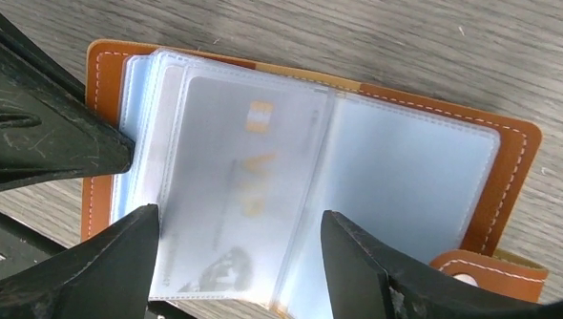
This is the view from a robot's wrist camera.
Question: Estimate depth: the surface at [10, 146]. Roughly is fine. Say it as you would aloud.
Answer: Five inches.

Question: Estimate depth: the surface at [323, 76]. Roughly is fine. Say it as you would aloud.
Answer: Six inches.

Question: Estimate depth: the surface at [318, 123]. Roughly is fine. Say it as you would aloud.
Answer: Six inches.

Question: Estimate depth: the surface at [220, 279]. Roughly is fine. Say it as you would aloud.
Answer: Six inches.

